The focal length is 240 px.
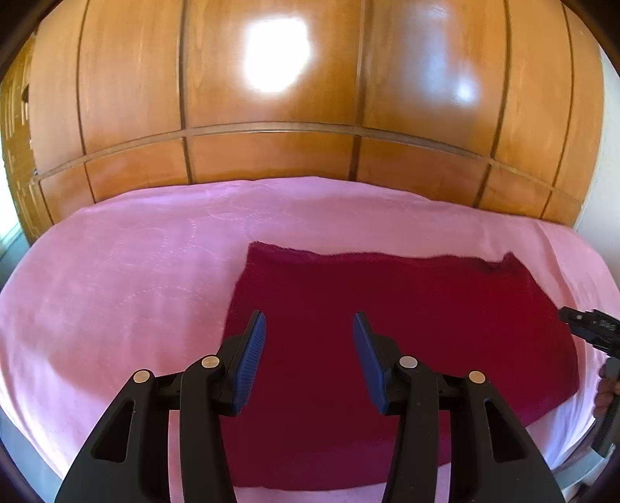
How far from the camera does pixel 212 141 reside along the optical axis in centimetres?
45.9

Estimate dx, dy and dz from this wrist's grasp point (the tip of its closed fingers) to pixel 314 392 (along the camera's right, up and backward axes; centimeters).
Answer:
(0.3, -7.8, -4.3)

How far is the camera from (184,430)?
43mm

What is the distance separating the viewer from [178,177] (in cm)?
50.4

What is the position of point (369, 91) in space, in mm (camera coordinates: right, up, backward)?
(122, 344, -399)

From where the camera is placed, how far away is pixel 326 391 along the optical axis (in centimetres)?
17.4

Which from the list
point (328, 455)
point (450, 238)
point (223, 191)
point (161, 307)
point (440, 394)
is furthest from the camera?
point (223, 191)

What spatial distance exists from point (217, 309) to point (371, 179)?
44.5 cm

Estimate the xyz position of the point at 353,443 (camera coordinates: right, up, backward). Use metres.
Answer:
(0.033, -0.144, -0.139)

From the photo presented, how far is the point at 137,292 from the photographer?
0.798 ft

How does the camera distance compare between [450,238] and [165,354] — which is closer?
[165,354]

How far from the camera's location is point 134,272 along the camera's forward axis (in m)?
0.271

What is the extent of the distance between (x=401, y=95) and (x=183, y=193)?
0.519 m

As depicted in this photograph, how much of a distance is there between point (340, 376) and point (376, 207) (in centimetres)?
34.2

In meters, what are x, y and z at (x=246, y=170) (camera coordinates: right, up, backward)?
(-0.148, 0.198, -0.509)

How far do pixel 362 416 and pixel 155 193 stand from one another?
0.584m

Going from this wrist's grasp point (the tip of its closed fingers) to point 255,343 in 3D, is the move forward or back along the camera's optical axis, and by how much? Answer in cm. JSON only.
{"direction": "back", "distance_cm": 3.3}

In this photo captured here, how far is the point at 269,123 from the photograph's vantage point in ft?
1.466

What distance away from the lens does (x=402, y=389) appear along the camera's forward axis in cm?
6.6

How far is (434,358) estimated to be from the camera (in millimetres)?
190

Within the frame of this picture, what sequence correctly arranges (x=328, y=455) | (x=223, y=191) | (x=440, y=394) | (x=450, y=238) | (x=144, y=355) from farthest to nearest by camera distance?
(x=223, y=191) → (x=450, y=238) → (x=144, y=355) → (x=328, y=455) → (x=440, y=394)

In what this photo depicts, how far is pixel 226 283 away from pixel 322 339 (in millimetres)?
138

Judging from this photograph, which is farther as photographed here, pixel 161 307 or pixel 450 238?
pixel 450 238

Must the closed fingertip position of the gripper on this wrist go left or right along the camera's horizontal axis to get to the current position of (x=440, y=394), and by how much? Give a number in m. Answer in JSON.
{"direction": "right", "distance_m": 0.045}

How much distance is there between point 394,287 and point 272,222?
8.69 inches

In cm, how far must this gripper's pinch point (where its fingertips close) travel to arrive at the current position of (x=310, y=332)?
8.6
